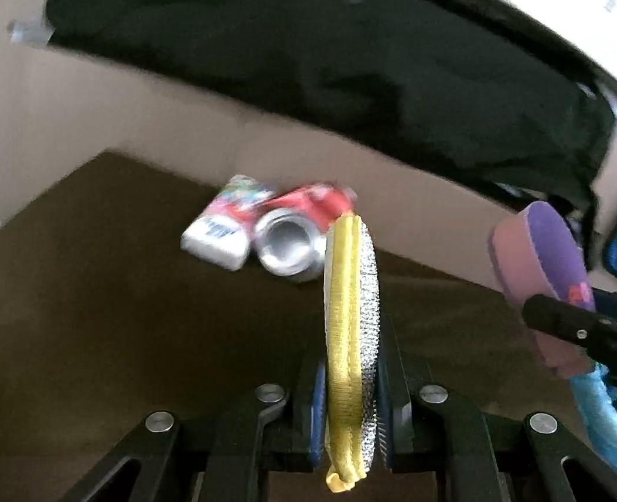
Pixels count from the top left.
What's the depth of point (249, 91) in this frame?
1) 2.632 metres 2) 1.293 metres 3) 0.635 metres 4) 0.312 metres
4

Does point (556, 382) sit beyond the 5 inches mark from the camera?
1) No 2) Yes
2

